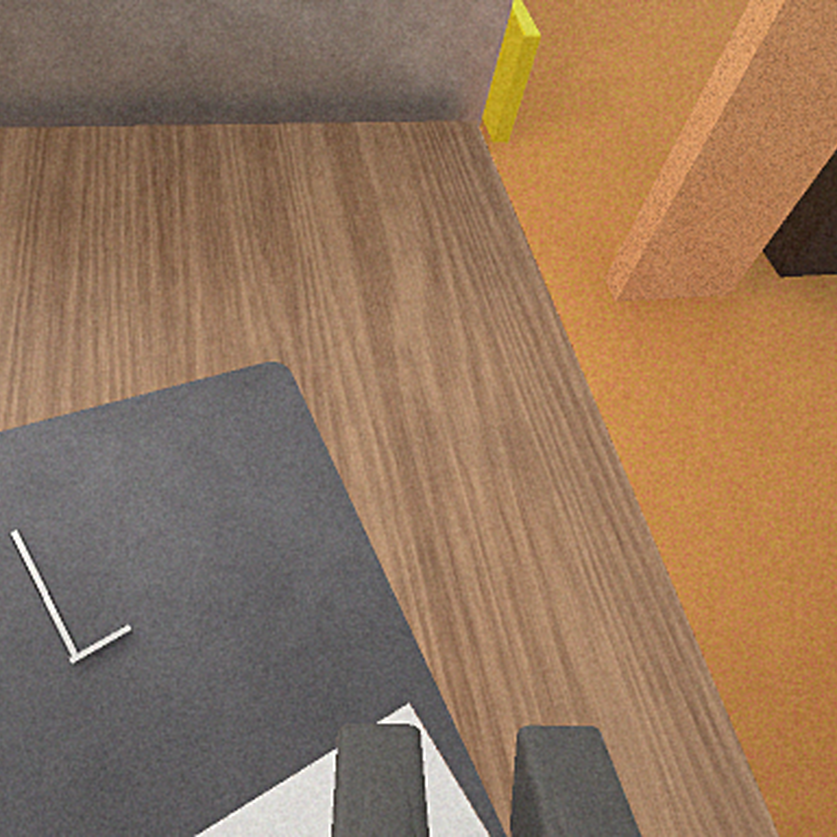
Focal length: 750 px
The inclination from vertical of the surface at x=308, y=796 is 90 degrees.
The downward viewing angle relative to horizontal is 54 degrees.
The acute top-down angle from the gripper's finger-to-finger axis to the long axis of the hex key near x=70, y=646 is 54 degrees.
